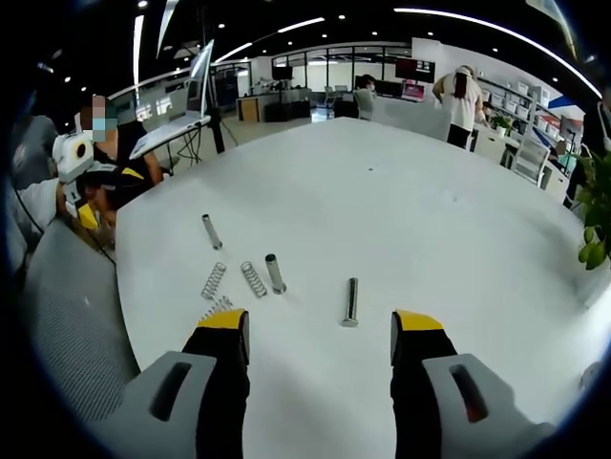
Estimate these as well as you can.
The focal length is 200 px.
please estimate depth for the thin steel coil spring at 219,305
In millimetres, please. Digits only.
210
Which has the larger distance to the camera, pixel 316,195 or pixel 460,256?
pixel 316,195
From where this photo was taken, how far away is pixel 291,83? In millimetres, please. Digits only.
4771
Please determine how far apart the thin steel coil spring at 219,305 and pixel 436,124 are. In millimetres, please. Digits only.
1120
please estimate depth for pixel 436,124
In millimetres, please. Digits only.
793
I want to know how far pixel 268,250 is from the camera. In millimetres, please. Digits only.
280
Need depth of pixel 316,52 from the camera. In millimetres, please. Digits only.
4205
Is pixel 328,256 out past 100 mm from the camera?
yes
